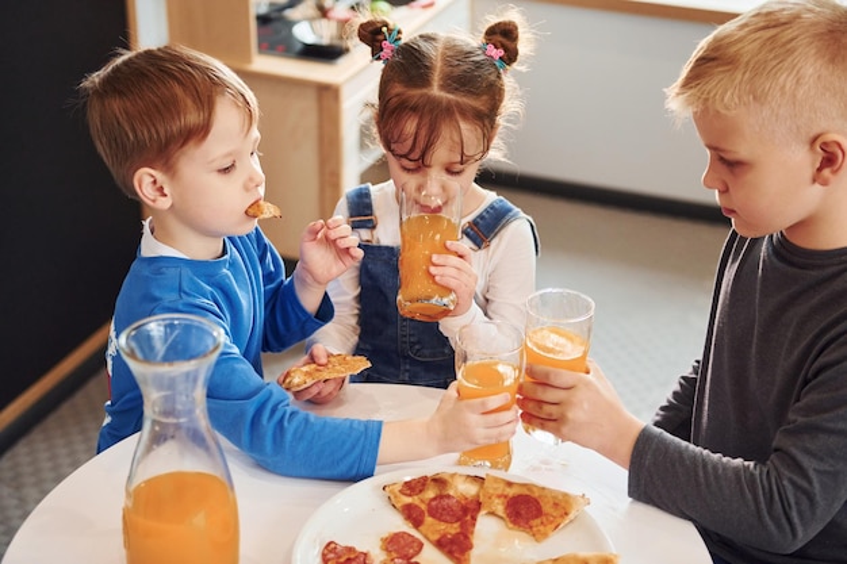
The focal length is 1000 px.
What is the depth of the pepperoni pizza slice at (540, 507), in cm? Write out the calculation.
Edge pixels: (482, 485), (583, 510)
Real size ≈ 13.7 cm
Size in the image = √((583 − 482)² + (510 − 485)²) = 104 px
Distance = focal length × real size ÷ size in the image = 1000 × 13.7 ÷ 104 = 131.7 cm
